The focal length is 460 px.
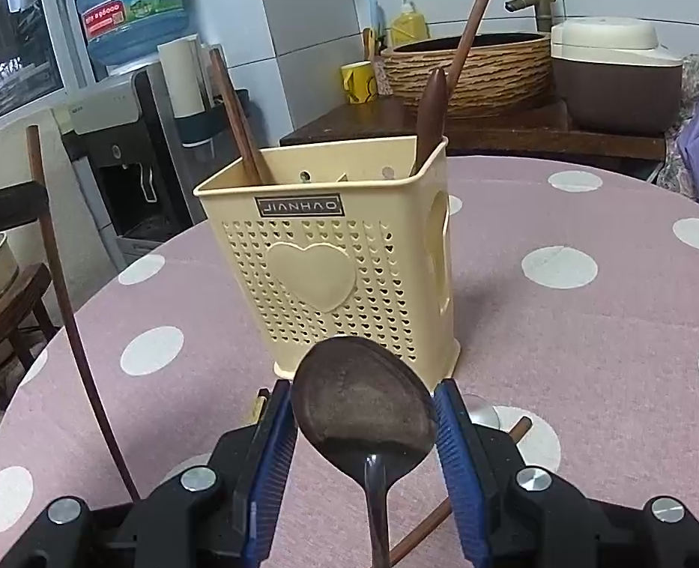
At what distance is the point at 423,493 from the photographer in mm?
236

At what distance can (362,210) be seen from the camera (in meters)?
0.222

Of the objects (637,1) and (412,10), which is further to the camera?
(412,10)

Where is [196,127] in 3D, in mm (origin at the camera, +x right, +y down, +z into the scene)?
(-321, -326, 888)

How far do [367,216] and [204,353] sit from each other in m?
0.232

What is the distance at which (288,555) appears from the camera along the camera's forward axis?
0.711ft

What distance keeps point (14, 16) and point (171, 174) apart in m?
0.722

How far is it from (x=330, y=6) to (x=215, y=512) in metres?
1.265

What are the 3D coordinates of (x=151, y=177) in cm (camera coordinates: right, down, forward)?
(-46.1, -24.4, 98.2)

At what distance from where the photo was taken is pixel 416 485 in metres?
0.241

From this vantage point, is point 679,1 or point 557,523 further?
point 679,1

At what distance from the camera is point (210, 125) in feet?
2.951

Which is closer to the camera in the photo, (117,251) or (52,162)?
(52,162)

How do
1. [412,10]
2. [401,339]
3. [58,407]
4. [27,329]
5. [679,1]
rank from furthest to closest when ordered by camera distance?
[412,10], [679,1], [27,329], [58,407], [401,339]

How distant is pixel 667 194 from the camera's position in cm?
44.4

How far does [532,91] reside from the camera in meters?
0.782

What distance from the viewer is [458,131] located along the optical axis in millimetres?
778

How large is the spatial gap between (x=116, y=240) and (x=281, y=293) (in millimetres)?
1071

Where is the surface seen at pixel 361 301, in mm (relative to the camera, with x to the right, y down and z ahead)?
(7, 10, 263)

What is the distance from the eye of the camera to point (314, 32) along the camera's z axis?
103.4 centimetres

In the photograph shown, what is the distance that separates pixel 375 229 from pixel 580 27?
609 millimetres

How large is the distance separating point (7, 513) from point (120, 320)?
253 millimetres

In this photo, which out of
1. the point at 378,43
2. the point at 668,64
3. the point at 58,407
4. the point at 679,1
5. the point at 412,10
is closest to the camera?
the point at 58,407
